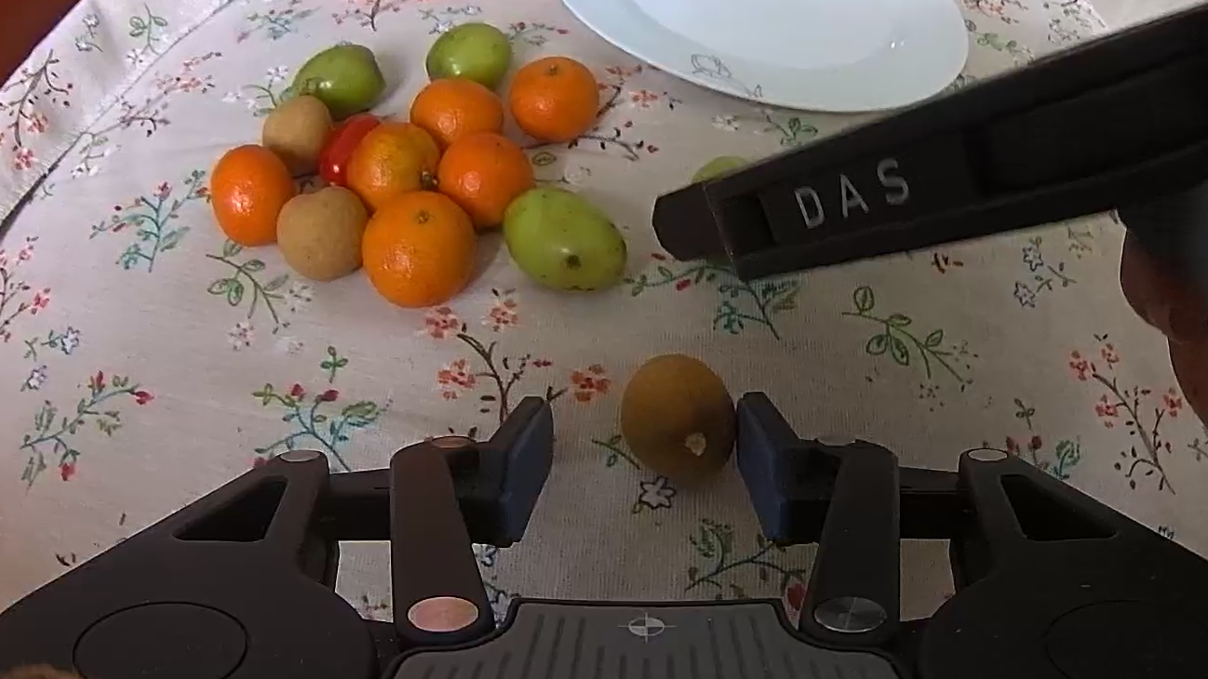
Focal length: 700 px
> Keeping the orange at 417,242 where it is, which way must the brown fruit at 676,401 be moved to reach it, right or left?
left
> Would the gripper, opening to 2 in, be too small for the orange at 417,242? (yes/no)
no
> As seen in the frame, should the orange at 417,242 be carried up or down to reach the brown fruit at 676,401?
down
